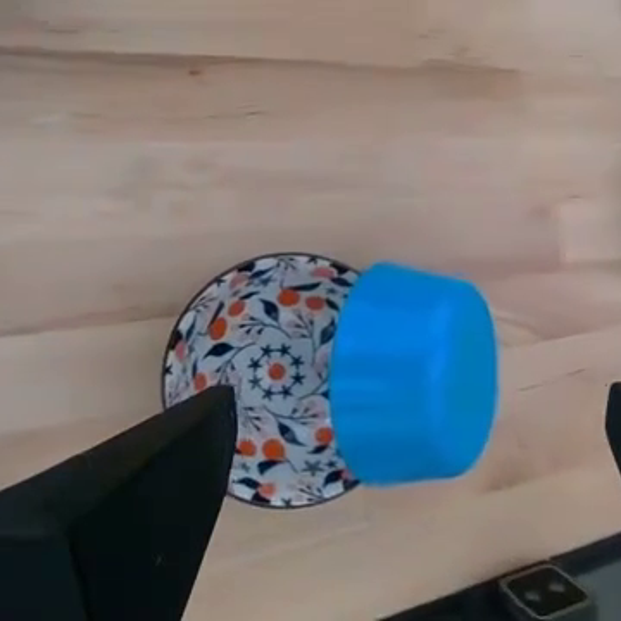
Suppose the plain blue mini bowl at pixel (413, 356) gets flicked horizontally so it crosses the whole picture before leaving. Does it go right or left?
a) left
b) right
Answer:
a
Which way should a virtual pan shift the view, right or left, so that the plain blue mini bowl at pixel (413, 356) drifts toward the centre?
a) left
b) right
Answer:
b
